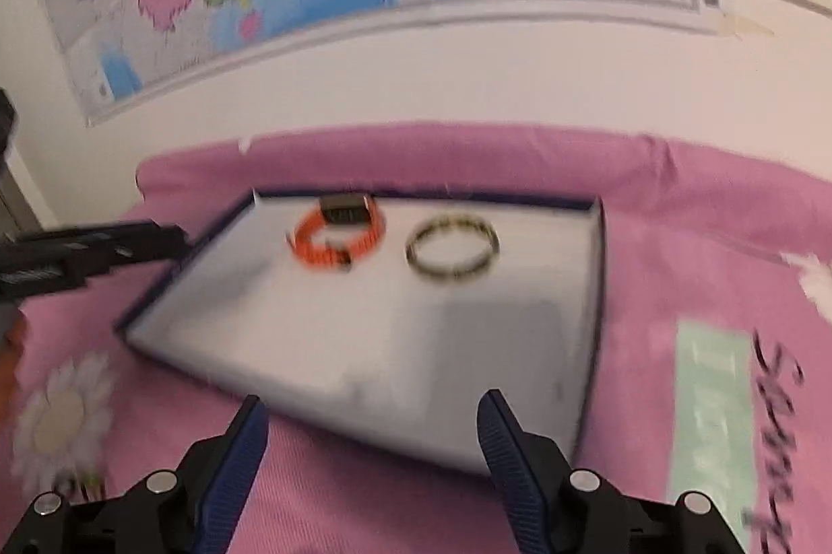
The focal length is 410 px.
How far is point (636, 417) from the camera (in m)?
0.157
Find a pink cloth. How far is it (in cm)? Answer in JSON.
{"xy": [392, 533], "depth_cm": 15.3}
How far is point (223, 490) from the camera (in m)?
0.077
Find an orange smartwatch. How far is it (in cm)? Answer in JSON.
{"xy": [339, 211], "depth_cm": 31.7}
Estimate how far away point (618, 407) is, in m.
0.165
